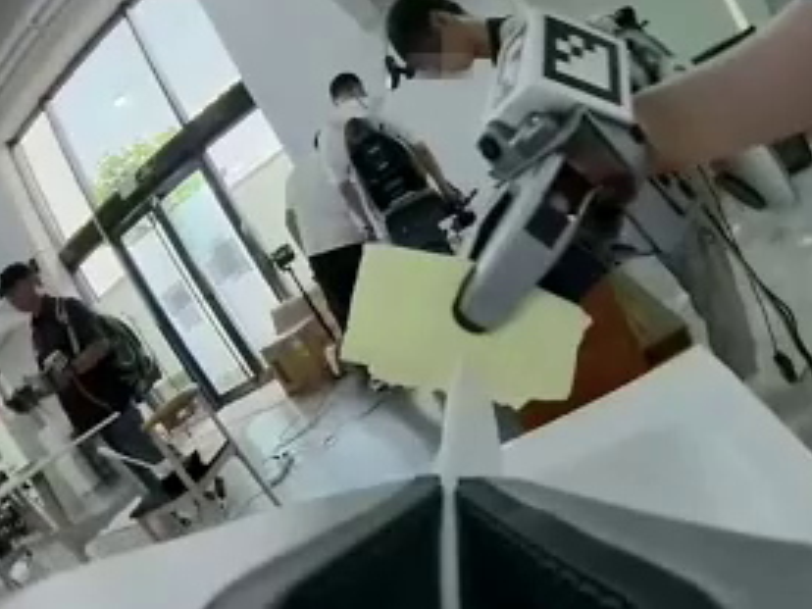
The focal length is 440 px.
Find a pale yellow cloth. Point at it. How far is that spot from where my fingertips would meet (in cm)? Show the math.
Where the fingertips would meet: at (474, 468), depth ≈ 11.0 cm
Pale yellow cloth: at (401, 328), depth ≈ 23.1 cm
Forward = object depth - fingertip depth = 23.1 - 11.0 = 12.1 cm
Right of the fingertips ≈ -3.0 cm
Down from the fingertips ≈ -2.0 cm
Straight-line distance = √(forward² + right² + down²) = √(12.1² + (-3.0)² + (-2.0)²) = 12.6 cm
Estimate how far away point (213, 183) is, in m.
4.273
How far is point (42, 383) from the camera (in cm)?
156.4
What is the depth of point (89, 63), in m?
4.006
